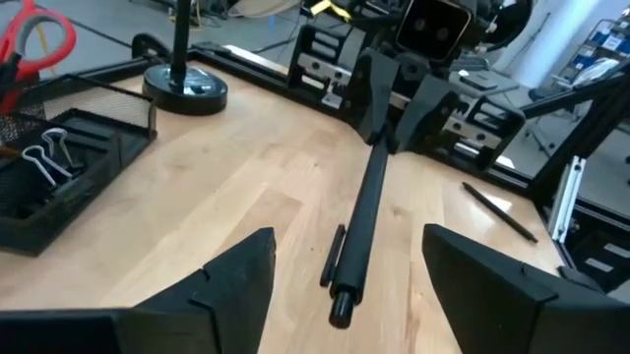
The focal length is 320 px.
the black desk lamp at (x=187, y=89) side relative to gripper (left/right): left
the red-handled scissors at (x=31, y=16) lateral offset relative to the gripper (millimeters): left by 238
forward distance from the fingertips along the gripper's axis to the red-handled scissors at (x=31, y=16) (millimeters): 184
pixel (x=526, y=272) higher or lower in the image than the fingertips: lower
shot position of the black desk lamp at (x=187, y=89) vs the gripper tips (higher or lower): higher
